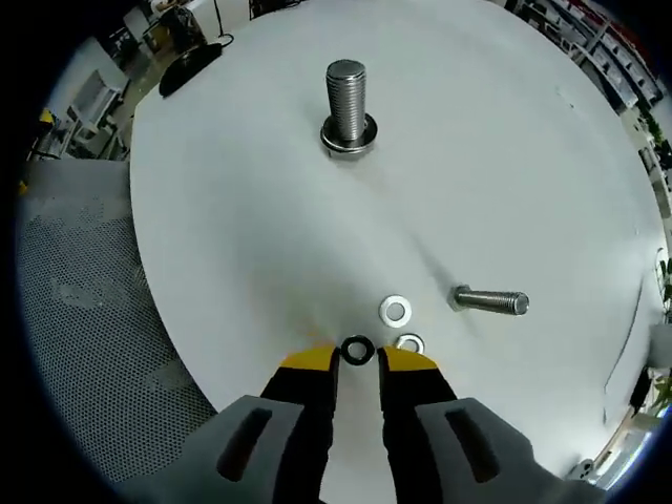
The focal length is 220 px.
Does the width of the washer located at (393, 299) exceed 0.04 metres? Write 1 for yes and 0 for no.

0

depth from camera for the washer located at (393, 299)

0.13 metres

